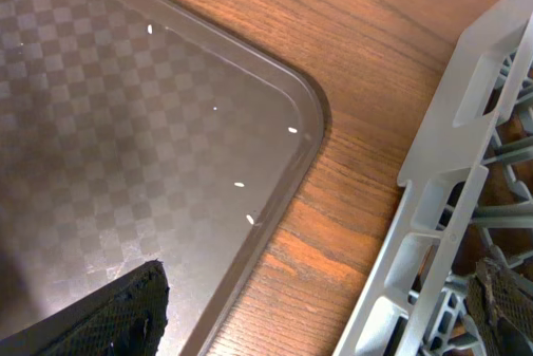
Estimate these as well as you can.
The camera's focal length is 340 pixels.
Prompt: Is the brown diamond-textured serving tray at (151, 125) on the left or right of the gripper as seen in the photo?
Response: left

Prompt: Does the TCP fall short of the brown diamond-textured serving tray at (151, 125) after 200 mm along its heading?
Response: no

